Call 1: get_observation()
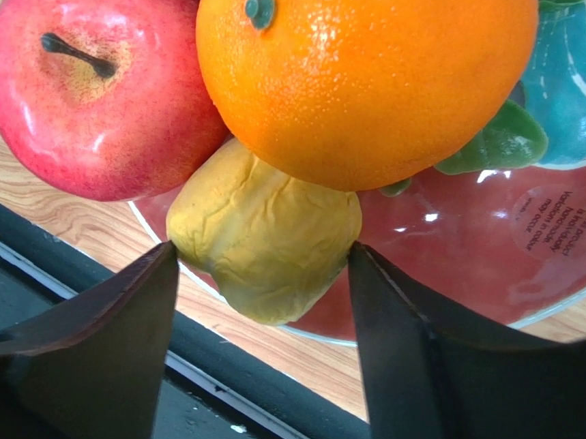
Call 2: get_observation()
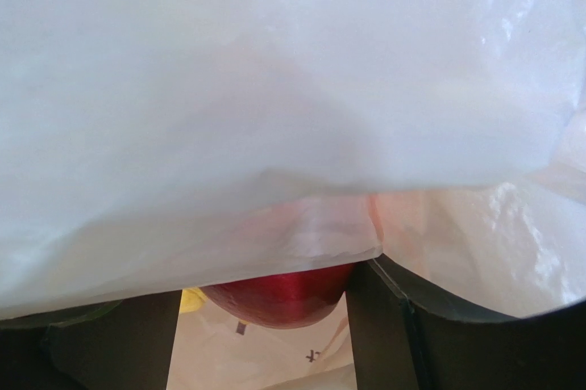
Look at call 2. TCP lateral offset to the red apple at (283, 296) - right by 8 millimeters
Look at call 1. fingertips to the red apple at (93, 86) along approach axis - 21 millimeters
